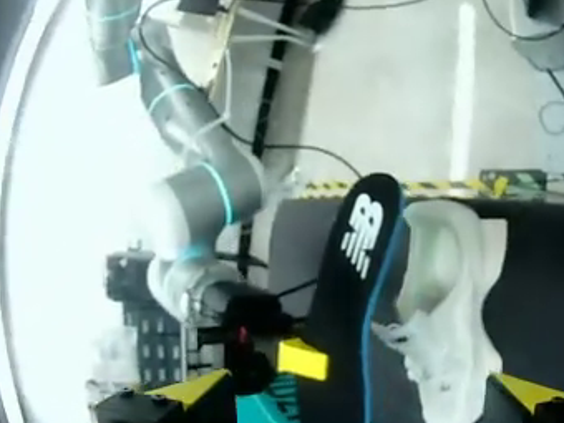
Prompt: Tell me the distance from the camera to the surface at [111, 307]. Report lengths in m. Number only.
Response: 2.81

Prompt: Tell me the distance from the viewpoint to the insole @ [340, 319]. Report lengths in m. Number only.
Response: 0.25

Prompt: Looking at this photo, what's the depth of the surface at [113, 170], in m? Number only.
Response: 2.78

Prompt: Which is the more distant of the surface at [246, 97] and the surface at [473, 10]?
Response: surface at [246, 97]

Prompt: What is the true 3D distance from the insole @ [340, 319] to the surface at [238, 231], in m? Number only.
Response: 3.17

